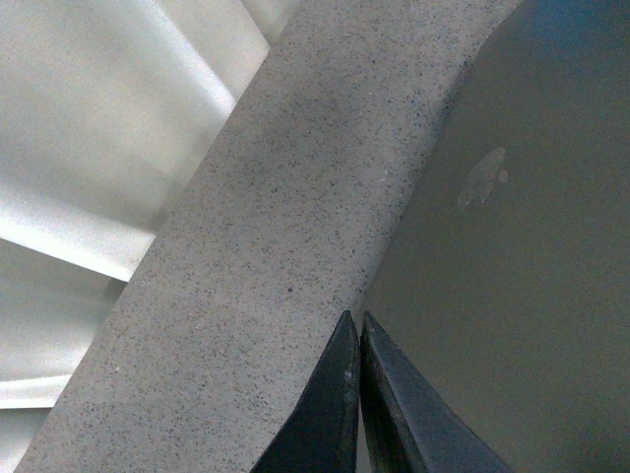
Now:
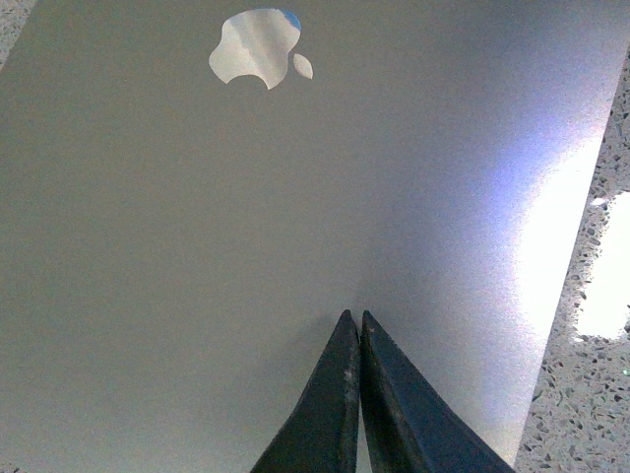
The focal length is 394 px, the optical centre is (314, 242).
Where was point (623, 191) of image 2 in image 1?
out of view
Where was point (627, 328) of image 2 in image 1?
out of view
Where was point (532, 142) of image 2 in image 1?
out of view
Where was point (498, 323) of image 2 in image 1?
out of view
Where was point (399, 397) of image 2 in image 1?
on the gripper
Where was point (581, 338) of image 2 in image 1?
out of view
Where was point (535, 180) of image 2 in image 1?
out of view
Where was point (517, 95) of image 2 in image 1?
out of view
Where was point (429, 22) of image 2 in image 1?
out of view
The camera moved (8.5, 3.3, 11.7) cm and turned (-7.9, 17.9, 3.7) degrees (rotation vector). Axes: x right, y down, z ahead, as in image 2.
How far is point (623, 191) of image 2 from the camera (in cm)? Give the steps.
In image 1: out of view, so can't triangulate
Depth by eye ≈ 11.1 cm
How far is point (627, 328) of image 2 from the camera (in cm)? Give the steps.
In image 1: out of view, so can't triangulate
Depth by eye ≈ 11.8 cm
